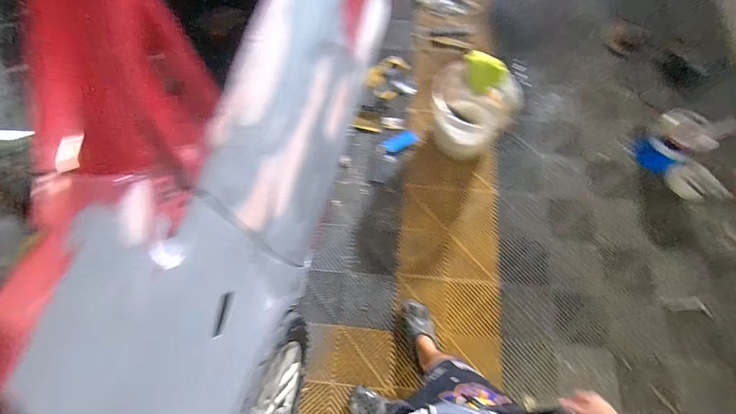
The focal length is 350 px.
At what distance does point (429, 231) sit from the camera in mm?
1414

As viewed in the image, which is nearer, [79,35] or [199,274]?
[79,35]

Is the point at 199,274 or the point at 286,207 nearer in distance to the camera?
the point at 199,274

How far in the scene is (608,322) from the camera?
129.9cm

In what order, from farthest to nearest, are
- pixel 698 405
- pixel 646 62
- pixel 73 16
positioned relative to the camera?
1. pixel 646 62
2. pixel 698 405
3. pixel 73 16

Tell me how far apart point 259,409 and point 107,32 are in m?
0.85

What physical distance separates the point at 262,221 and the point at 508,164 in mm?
1111

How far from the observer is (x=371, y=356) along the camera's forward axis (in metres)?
1.26

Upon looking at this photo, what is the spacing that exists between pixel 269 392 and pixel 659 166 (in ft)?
5.17

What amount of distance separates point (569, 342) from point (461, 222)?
554 mm

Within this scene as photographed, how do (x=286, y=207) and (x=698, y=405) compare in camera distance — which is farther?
(x=698, y=405)

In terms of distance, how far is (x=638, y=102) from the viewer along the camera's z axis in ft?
4.46

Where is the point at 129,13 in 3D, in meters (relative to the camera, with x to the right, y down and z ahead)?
(-0.275, -0.222, 0.405)

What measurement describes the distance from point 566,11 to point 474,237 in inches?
44.78

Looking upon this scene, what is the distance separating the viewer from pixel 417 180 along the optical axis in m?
1.47

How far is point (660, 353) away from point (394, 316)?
0.93m

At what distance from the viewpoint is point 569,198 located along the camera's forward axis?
4.538ft

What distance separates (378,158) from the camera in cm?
152.3

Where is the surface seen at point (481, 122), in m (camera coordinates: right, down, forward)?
(0.459, -0.341, 1.423)

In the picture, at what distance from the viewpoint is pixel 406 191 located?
1445 mm

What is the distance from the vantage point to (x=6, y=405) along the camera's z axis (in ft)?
1.19

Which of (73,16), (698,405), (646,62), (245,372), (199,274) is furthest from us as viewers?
(646,62)

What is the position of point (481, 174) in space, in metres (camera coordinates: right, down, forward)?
(0.468, -0.133, 1.445)
